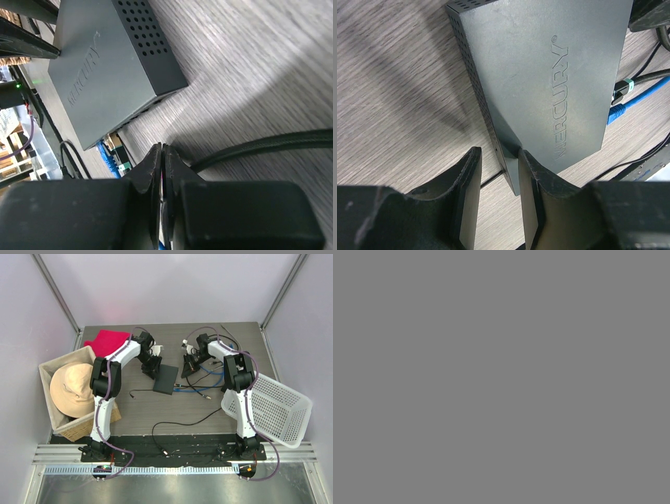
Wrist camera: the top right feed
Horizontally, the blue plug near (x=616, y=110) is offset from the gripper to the right.
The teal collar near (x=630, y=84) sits 13.8 centimetres from the gripper's fingertips.
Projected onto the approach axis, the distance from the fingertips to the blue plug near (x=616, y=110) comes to 5.5 centimetres.
